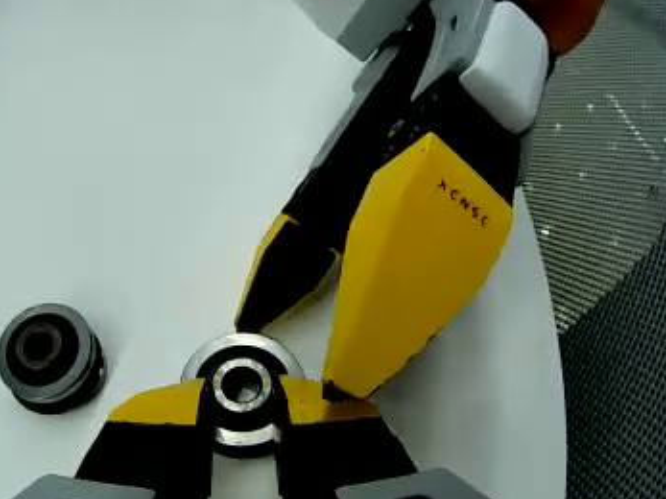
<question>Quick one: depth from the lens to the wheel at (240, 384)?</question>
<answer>13.1 cm</answer>
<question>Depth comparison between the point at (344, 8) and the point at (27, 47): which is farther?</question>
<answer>The point at (27, 47)</answer>
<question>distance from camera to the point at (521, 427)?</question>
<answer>14.6 cm</answer>
